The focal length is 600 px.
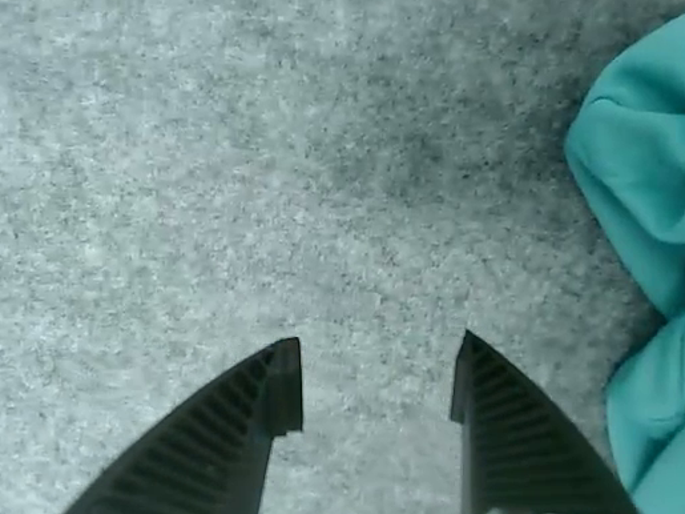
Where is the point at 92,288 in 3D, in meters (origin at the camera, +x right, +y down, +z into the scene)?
(-0.075, 0.009, 0.180)

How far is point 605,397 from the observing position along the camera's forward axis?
0.187m

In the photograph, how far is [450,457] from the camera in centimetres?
19.6

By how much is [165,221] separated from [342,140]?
0.057 meters

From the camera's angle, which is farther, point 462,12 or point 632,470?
point 632,470

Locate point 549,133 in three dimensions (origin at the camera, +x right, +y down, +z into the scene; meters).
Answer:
(0.057, -0.034, 0.167)

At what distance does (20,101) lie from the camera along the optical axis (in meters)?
0.165

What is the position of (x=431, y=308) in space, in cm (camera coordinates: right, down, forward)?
(2.7, 1.5, 18.1)

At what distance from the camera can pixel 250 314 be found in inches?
7.19

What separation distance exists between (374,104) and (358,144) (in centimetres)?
1.2

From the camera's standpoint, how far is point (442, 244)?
175 millimetres

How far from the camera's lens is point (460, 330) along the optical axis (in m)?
0.184

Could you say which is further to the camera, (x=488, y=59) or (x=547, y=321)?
(x=547, y=321)

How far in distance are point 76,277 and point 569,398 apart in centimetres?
15.6

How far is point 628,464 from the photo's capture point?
0.183 meters

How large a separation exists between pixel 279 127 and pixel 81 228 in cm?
6.5

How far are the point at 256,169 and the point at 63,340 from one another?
81mm

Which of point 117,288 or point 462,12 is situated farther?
point 117,288

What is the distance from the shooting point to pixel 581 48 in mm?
160

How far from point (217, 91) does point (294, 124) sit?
2.3 cm

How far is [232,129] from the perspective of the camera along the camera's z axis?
0.546 feet
